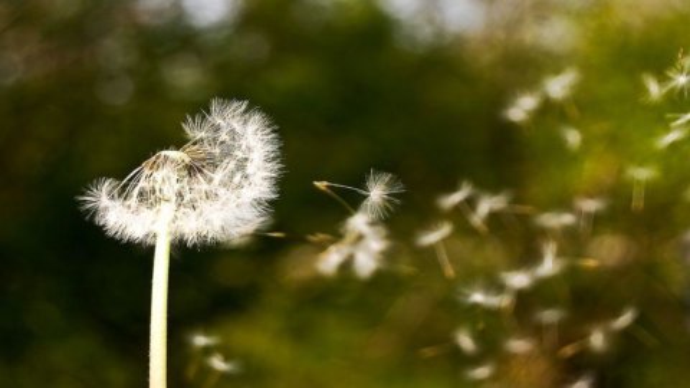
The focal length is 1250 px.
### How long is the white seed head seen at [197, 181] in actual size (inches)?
1.3 inches

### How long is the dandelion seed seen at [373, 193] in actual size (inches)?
0.7 inches

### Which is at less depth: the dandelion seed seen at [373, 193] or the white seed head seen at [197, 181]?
the white seed head

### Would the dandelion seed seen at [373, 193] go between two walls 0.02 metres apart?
yes

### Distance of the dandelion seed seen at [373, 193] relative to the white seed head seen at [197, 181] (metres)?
0.045 metres

